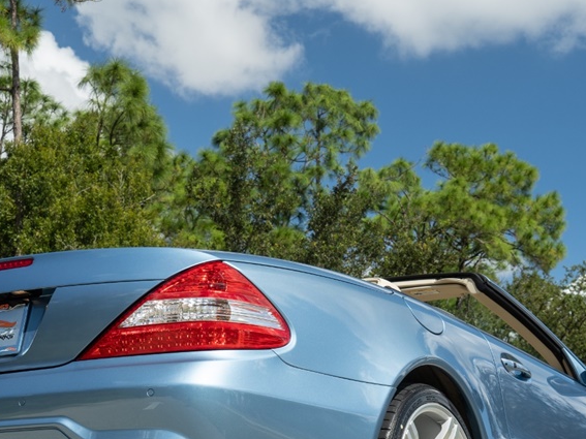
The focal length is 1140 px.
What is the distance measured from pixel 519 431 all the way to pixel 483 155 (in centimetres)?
3758

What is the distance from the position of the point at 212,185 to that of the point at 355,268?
567 centimetres

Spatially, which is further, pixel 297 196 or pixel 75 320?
pixel 297 196

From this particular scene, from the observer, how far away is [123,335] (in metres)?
3.42

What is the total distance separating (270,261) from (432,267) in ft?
76.4

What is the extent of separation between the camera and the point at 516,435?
4.55m

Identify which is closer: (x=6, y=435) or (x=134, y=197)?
(x=6, y=435)

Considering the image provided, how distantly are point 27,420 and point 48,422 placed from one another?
0.26 ft

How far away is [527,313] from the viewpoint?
5.25 metres

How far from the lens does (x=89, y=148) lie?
80.4 feet

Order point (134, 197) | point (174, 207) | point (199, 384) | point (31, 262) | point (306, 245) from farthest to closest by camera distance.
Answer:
point (174, 207)
point (306, 245)
point (134, 197)
point (31, 262)
point (199, 384)

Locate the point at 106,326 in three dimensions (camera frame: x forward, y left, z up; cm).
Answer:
(345, 56, -33)

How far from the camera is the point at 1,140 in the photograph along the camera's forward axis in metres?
27.2

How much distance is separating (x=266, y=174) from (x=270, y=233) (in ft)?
7.52

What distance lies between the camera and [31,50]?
2722cm

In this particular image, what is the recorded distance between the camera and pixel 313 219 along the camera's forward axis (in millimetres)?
29708

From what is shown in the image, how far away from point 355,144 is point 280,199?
37.2 feet

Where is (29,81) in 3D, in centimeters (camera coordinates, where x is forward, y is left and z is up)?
(3678, 850, 447)

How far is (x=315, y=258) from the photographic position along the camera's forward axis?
2667 centimetres

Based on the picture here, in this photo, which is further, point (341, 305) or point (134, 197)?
point (134, 197)

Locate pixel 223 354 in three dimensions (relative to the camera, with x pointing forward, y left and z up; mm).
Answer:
(3324, 201, -394)

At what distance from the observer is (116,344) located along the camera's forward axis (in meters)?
3.41

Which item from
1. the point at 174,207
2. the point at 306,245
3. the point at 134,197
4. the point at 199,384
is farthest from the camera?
the point at 174,207
